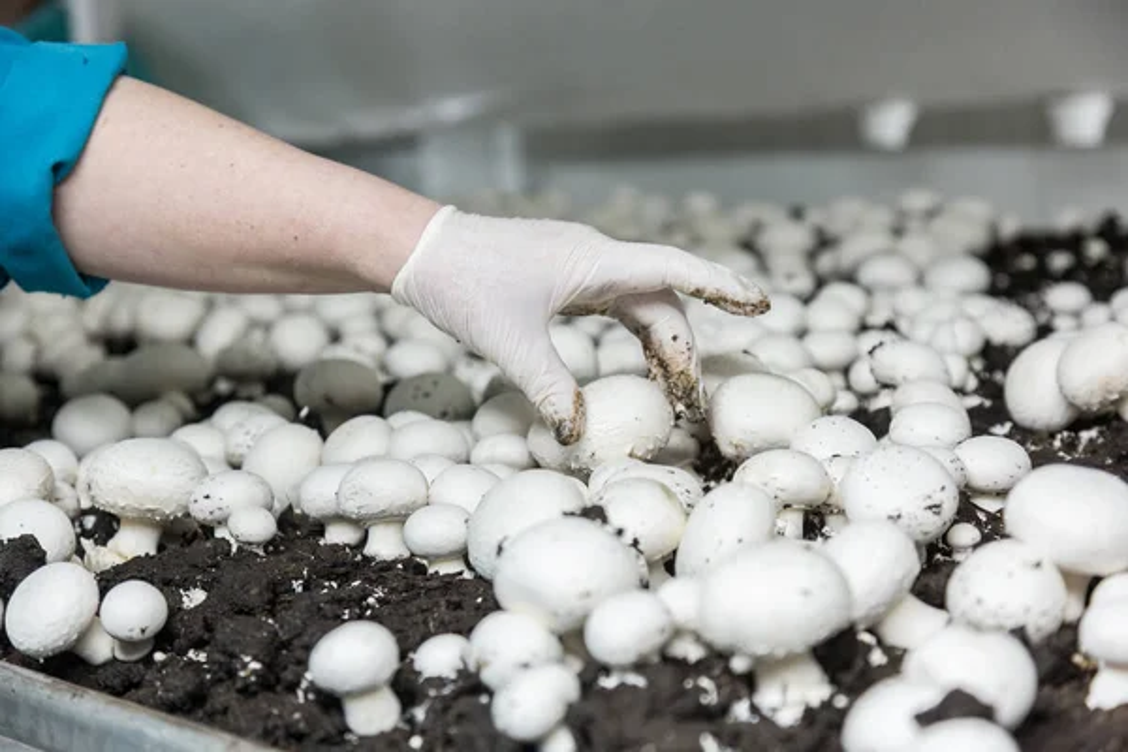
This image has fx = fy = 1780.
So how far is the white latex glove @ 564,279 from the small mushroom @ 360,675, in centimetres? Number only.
24.5
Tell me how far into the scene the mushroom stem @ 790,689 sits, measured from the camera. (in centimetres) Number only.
69.4
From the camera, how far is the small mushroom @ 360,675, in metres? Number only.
0.699
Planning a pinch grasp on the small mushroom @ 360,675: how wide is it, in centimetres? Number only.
3.3
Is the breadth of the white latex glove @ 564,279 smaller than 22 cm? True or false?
true
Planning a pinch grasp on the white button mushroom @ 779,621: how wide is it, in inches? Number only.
2.2
